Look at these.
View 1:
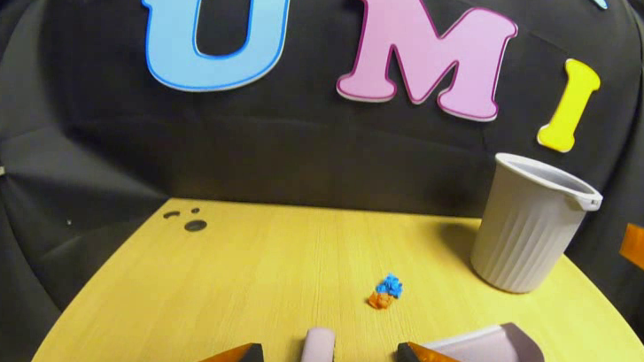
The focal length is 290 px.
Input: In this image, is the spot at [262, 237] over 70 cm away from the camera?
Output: Nope
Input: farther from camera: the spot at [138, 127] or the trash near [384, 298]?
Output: The spot at [138, 127]
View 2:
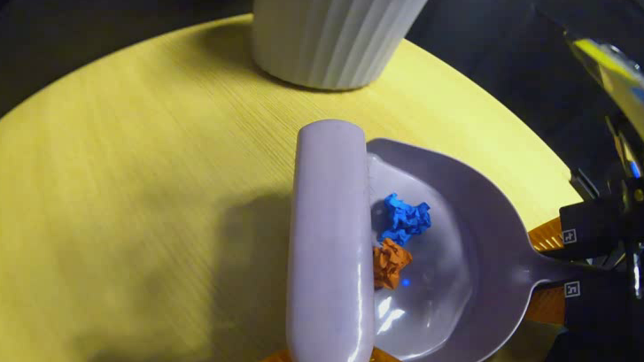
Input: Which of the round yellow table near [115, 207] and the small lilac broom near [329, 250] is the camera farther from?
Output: The round yellow table
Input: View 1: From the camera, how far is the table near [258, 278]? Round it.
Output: 43 cm
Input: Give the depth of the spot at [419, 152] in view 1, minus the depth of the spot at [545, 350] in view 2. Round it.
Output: 36 cm
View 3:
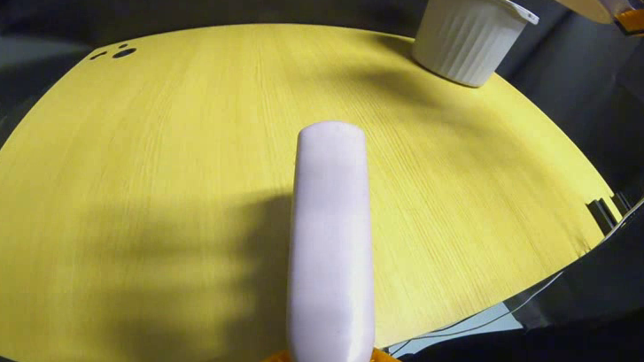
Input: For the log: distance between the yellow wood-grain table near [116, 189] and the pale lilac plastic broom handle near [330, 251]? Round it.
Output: 22 cm
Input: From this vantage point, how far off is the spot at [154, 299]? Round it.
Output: 15 cm
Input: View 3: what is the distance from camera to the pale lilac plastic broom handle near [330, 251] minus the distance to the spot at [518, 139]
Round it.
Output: -27 cm
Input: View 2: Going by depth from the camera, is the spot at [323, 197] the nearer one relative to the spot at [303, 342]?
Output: Nope
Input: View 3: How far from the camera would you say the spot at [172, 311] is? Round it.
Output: 15 cm
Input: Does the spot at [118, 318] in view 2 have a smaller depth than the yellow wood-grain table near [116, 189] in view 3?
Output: Yep
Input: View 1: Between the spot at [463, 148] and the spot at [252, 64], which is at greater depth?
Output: The spot at [463, 148]
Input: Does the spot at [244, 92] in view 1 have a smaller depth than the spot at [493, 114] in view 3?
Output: Nope
